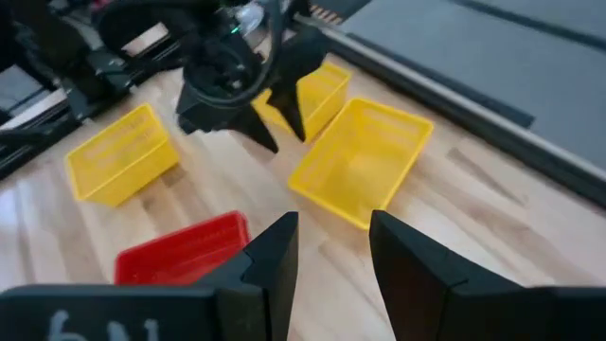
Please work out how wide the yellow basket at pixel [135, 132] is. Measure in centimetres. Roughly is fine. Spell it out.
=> Seventeen centimetres.
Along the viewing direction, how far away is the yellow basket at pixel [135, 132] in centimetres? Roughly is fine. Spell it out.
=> Fifty-three centimetres.
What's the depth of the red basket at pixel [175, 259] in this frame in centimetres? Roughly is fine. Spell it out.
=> Thirty-seven centimetres.
